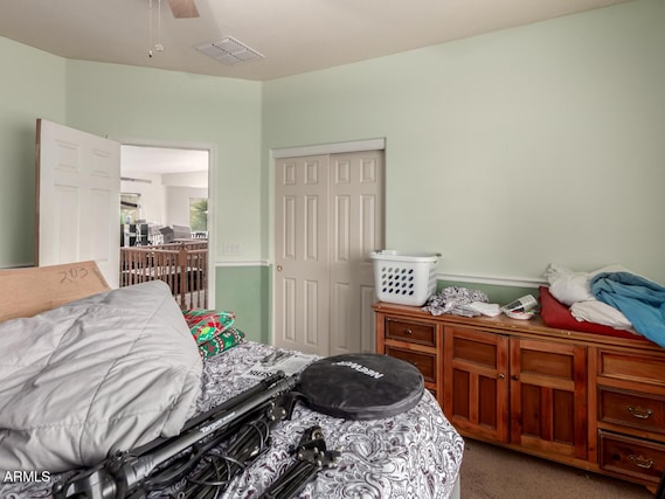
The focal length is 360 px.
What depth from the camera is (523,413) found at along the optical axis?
6.64 ft

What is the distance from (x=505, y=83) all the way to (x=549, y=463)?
2.45 metres

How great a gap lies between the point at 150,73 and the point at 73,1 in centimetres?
99

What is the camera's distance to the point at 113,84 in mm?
3259

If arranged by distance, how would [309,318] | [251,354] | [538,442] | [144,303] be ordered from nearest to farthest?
[144,303] < [251,354] < [538,442] < [309,318]

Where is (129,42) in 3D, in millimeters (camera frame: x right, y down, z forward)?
(-1579, -1609, 2847)

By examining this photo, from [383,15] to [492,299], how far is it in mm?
2092

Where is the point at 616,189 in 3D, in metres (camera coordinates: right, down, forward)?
(1.78, -0.37, 2.22)

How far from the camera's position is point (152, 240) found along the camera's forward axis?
9.44m

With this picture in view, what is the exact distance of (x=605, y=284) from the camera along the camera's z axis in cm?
189

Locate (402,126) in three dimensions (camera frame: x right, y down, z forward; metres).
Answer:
(0.57, -0.99, 2.90)

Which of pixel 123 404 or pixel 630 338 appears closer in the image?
pixel 123 404

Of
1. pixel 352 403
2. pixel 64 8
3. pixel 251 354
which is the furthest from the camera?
pixel 64 8

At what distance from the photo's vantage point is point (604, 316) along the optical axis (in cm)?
179

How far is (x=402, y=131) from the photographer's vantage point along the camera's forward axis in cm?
290

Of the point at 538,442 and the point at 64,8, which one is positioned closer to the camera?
the point at 538,442

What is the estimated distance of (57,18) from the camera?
2.53 m

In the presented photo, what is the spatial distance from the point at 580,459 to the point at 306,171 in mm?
2885

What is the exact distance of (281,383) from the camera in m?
1.11

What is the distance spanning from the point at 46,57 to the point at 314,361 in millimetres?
3498

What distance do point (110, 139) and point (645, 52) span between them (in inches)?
158

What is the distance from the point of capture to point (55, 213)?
277cm
